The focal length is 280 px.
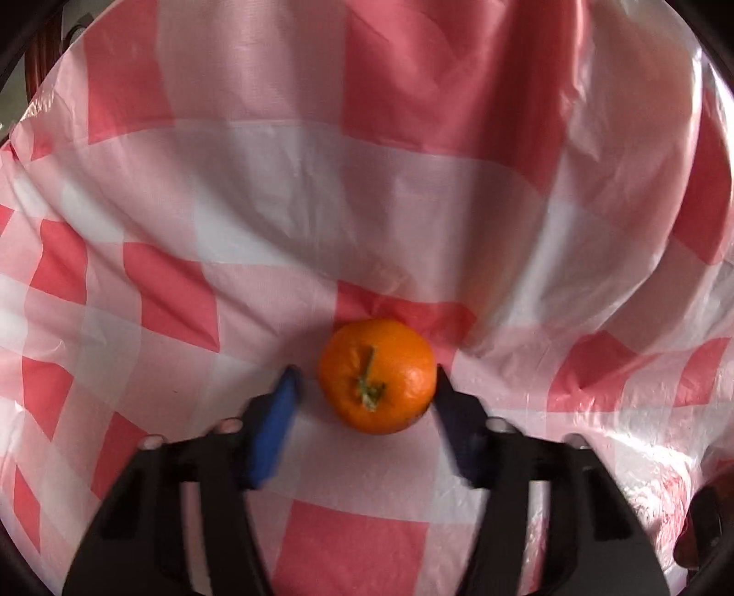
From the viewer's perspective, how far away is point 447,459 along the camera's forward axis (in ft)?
0.345

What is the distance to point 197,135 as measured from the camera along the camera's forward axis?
0.060 metres

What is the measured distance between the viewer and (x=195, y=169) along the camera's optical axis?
7.1 centimetres

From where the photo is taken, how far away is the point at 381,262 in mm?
88

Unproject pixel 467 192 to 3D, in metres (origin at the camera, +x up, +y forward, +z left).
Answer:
(0.026, 0.061, -0.024)

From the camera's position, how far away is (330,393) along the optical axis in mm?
97

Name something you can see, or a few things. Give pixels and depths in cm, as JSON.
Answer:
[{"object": "tangerine", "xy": [377, 376], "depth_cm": 8.8}]

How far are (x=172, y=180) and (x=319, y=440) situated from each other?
0.385 ft

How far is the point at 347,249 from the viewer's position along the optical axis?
0.288 feet

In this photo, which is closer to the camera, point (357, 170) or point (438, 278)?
point (357, 170)

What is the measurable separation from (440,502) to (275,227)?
0.124 metres

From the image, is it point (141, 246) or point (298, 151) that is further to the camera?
point (141, 246)

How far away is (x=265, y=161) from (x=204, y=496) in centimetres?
8.6

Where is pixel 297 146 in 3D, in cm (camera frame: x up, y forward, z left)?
(3.8, 6.1, 1.7)

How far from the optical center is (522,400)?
11.9cm

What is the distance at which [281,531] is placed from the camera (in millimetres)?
82

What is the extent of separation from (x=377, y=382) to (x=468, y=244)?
0.166 ft

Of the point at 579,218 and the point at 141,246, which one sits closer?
the point at 579,218
